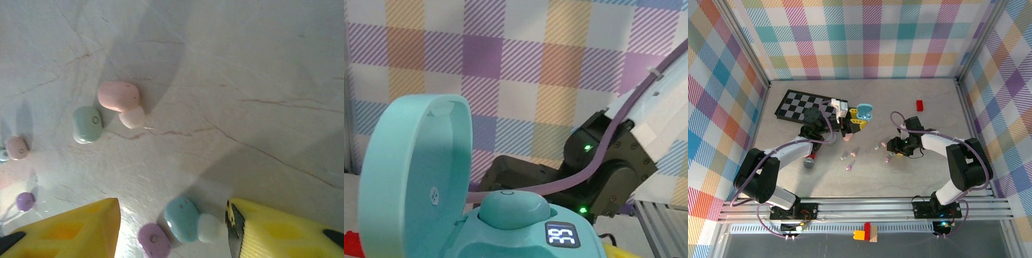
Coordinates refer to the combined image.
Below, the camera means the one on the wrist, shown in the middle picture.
Which one is more distant from the lens: the spot at pixel <480, 45> or the spot at pixel <361, 253>? Tell me briefly.
The spot at pixel <480, 45> is deeper.
closer one? the spot at pixel <402, 18> / the spot at pixel <571, 146>
Tell me briefly.
The closer one is the spot at pixel <571, 146>.
What's the depth to the spot at pixel <594, 192>? Measure in centimetres. Tell me briefly.
Approximately 27.2 cm.
More than 100 cm between the camera and the spot at pixel <620, 43>?
no
Need depth of the spot at pixel <406, 18> from the camera. Measure in centimetres. Tell me briefly.
That's 69.0 cm.
